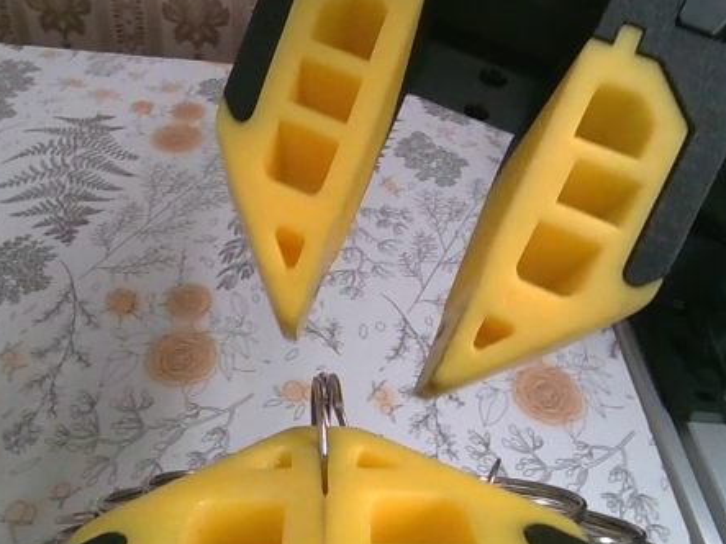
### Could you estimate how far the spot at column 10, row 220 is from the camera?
From the lens, the spot at column 10, row 220 is about 409 mm away.

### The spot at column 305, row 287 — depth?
In this image, the depth of the spot at column 305, row 287 is roughly 104 mm.

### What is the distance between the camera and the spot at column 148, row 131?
The spot at column 148, row 131 sits 501 mm from the camera.

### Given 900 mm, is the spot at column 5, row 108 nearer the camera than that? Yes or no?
yes

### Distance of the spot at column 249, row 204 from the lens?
The range from the camera to the spot at column 249, row 204 is 103 mm.

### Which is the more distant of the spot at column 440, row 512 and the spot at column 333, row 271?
For the spot at column 440, row 512 versus the spot at column 333, row 271, the deeper object is the spot at column 333, row 271.

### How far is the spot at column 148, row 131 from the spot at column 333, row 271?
The actual distance between the spot at column 148, row 131 and the spot at column 333, row 271 is close to 211 mm.

